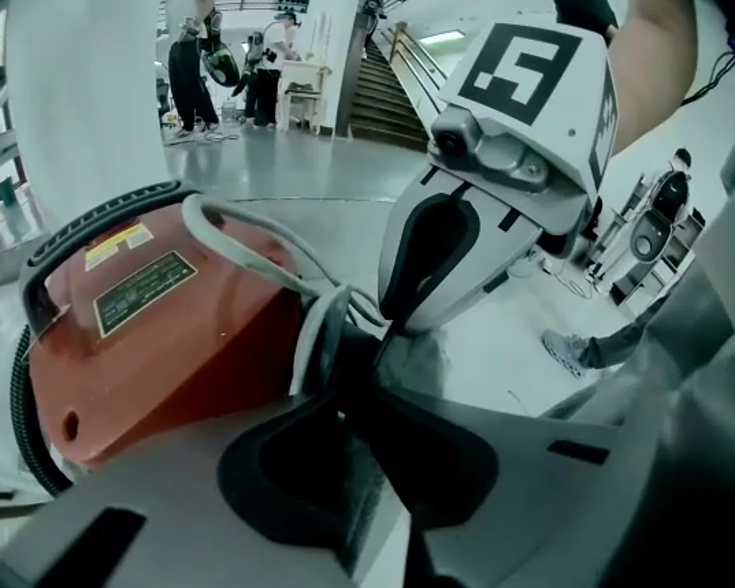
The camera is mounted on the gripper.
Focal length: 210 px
the point at column 211, row 241 observed depth	0.061 meters
the point at column 268, row 174 depth value	0.651 meters
depth of the point at column 286, row 320	0.111 meters
viewer distance to the point at column 314, row 144	1.293 meters
the point at column 390, row 157 to the point at column 223, row 305 dist	1.704 meters
the point at column 314, row 144 to the point at column 223, row 348 straight line	1.696 meters
viewer distance to the point at column 223, row 305	0.086 meters
the point at column 223, row 348 or the point at column 390, row 157 in front	the point at column 223, row 348
